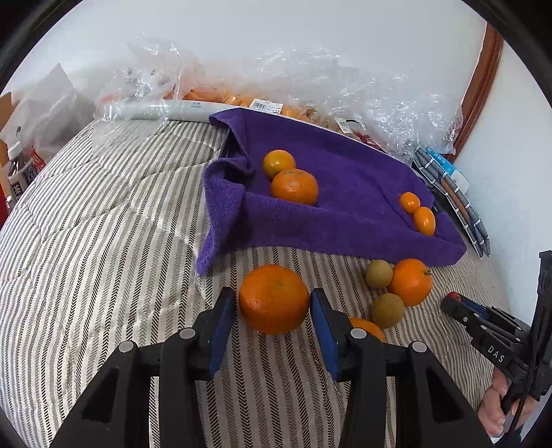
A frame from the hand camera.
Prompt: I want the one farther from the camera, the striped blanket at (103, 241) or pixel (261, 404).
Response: The striped blanket at (103, 241)

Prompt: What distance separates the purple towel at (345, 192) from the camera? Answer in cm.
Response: 24.1 centimeters

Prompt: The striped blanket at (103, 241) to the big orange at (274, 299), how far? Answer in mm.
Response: 132 millimeters

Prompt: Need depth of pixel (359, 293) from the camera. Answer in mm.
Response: 155 millimeters

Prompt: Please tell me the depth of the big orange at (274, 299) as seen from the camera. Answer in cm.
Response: 10.3 centimeters

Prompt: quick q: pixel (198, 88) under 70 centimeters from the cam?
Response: Yes

